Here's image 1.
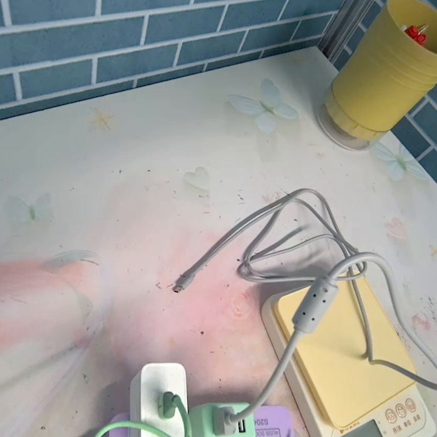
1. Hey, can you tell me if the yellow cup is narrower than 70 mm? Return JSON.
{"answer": false}
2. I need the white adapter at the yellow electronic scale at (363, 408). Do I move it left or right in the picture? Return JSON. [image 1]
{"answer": "right"}
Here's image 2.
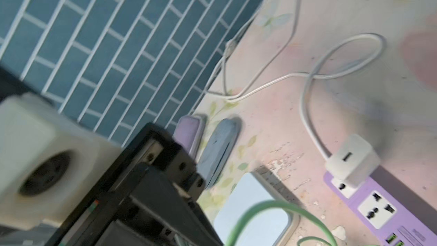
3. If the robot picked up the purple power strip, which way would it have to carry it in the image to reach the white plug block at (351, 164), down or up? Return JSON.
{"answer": "up"}
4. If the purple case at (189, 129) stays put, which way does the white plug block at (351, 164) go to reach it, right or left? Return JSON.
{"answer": "left"}
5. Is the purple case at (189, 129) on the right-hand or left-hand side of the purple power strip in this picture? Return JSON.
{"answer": "left"}
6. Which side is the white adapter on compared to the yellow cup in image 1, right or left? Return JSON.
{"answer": "left"}
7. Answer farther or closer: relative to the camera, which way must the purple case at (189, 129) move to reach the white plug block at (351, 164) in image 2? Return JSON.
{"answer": "closer"}
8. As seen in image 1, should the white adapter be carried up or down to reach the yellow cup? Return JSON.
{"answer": "up"}
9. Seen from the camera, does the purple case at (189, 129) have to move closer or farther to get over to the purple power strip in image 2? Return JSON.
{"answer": "closer"}
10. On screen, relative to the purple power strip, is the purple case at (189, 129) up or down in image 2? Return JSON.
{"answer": "up"}
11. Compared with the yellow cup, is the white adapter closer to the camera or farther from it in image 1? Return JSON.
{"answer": "closer"}
